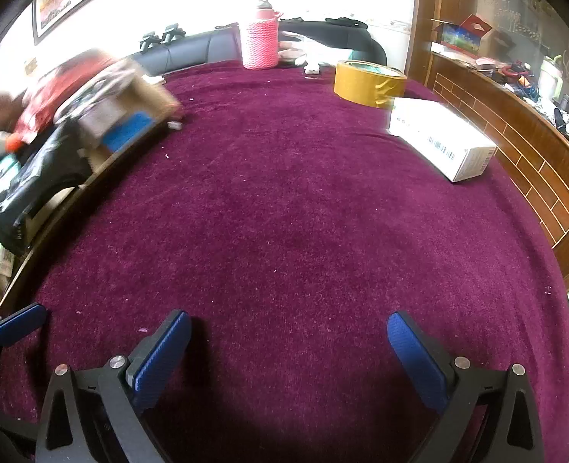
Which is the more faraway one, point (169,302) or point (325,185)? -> Point (325,185).
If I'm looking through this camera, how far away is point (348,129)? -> 234 mm.
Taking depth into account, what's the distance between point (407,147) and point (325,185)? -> 123 mm.
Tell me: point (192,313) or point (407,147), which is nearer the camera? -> Point (192,313).
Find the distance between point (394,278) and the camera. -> 126 mm.
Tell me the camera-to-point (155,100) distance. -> 228 mm.
